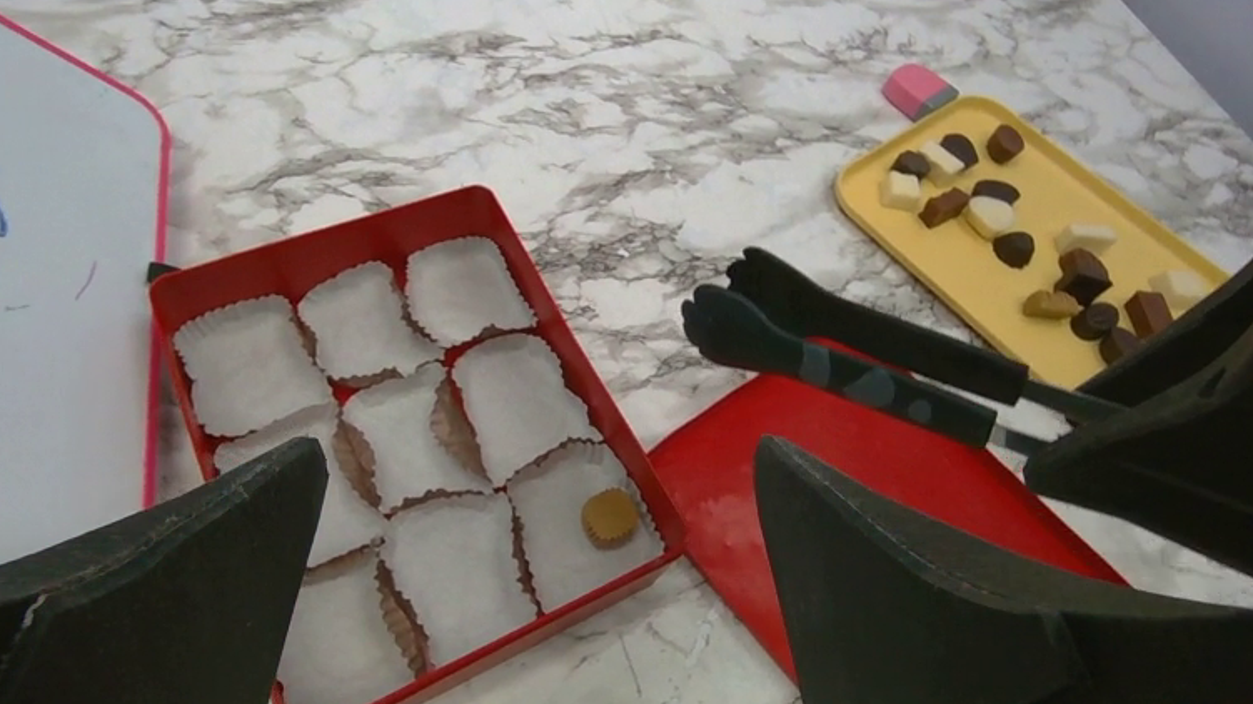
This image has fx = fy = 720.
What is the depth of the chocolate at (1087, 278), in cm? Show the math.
Physical span ~ 3.7 cm
Edges: (1060, 263), (1107, 289)
Apparent span = sqrt((1107 - 1060)**2 + (289 - 263)**2) = 54 px
Distance from the camera = focal length * physical span / apparent span = 720 * 3.7 / 54 = 49.3 cm
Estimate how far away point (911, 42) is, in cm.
68.2
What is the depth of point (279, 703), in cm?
29.9
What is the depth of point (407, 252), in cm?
45.3
